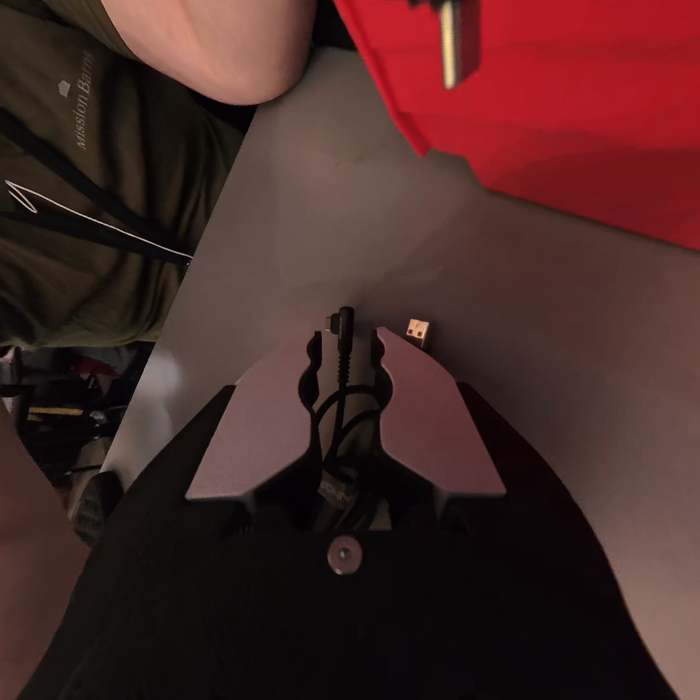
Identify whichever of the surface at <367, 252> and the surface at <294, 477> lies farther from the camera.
The surface at <367, 252>.
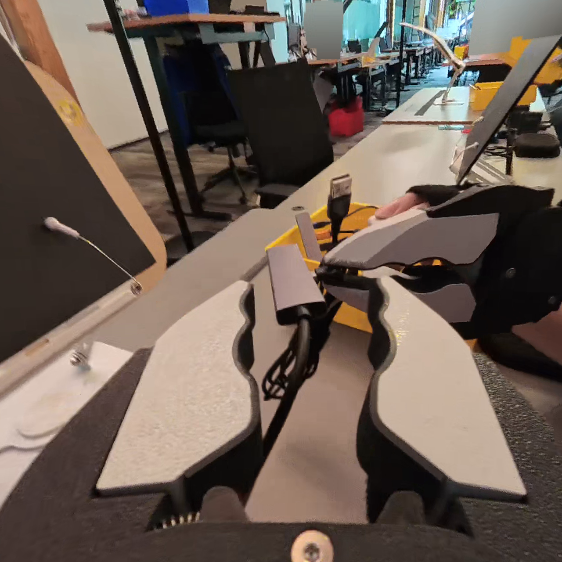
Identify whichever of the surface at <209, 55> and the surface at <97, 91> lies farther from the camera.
The surface at <97, 91>.
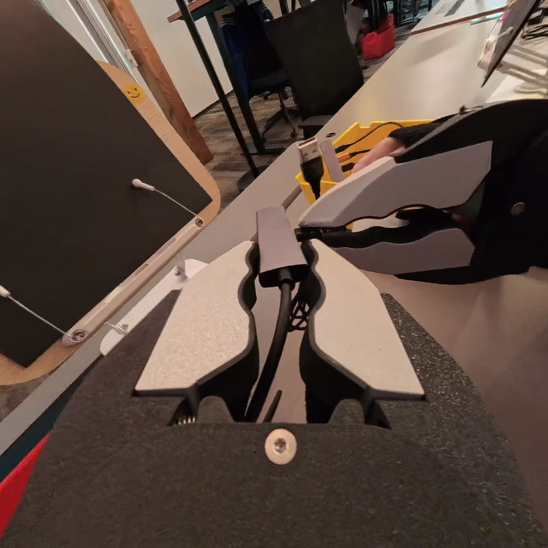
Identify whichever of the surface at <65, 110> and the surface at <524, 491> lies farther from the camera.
The surface at <65, 110>.
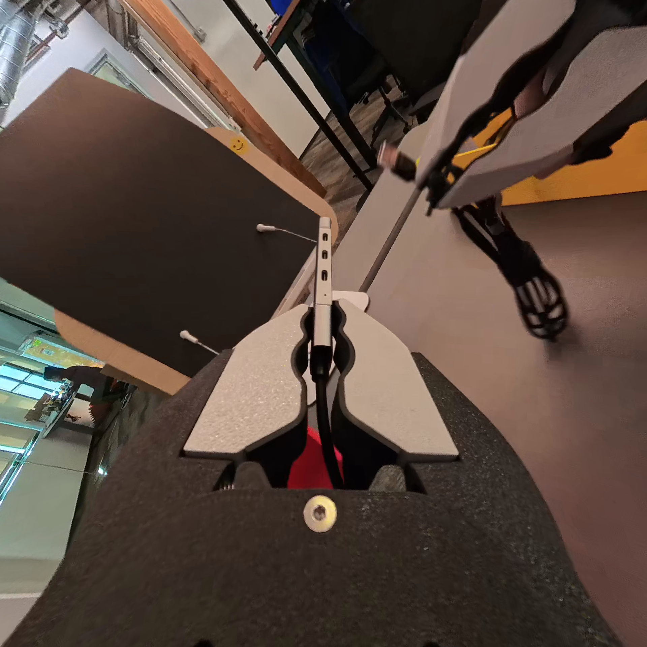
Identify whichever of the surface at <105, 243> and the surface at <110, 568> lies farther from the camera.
The surface at <105, 243>.
